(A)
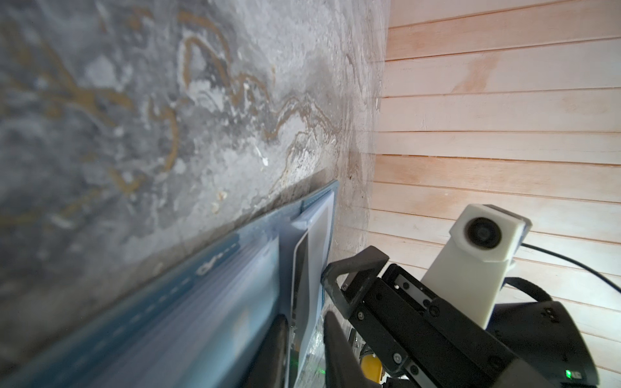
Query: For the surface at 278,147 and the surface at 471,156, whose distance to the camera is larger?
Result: Looks like the surface at 471,156.
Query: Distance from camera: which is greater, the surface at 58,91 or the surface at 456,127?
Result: The surface at 456,127 is the farther one.
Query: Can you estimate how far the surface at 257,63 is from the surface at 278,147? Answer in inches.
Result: Straight line: 1.2 in.
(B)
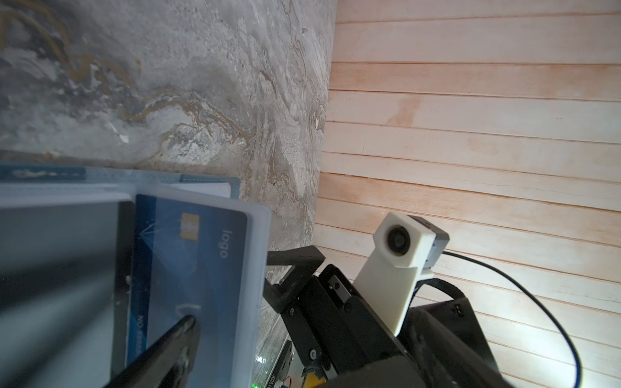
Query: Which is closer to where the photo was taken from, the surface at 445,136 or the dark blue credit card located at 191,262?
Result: The dark blue credit card located at 191,262 is the nearer one.
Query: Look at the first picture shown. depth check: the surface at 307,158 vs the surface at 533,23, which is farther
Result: My answer is the surface at 533,23.
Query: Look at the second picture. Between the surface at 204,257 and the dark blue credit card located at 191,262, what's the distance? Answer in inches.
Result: Estimated: 0.3 in.
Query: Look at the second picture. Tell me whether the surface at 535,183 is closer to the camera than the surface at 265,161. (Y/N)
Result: N
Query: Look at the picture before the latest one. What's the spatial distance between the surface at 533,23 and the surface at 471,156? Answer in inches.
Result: Around 8.6 in.
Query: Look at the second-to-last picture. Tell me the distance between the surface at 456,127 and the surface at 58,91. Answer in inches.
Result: Looks like 22.5 in.
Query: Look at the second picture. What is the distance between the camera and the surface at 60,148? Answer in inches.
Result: Looks like 3.1 in.
